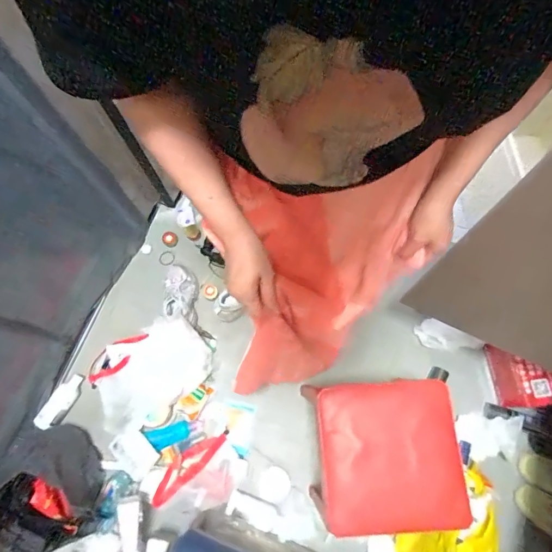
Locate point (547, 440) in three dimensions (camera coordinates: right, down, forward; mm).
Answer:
(777, 471, 1122)

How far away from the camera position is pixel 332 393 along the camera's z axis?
0.832m

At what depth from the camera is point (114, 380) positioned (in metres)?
1.173

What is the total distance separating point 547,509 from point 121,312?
139.6cm

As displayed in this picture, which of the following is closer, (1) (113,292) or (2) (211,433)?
(2) (211,433)

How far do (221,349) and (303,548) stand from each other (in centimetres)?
61.3

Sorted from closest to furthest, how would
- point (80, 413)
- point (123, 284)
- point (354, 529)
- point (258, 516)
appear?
point (354, 529), point (258, 516), point (80, 413), point (123, 284)

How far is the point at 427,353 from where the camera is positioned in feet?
4.173

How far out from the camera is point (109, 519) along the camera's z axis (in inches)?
43.63

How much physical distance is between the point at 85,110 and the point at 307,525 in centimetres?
134.5

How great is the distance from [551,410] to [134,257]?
141.1cm

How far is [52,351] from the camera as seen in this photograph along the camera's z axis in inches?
49.02

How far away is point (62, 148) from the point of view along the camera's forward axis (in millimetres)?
1116

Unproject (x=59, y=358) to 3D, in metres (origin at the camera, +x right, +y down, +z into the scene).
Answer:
(-0.697, 0.266, 1.265)

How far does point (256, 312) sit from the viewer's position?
1.805ft

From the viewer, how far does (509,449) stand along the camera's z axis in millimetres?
1089

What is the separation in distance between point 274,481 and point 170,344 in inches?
20.32

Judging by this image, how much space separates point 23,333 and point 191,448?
1.997 ft

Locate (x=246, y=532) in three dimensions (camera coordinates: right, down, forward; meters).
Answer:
(-0.081, 0.715, 1.097)

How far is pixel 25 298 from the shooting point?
3.801 feet

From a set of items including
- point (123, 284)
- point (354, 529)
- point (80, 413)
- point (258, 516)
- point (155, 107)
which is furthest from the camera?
point (123, 284)

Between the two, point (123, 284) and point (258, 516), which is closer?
point (258, 516)
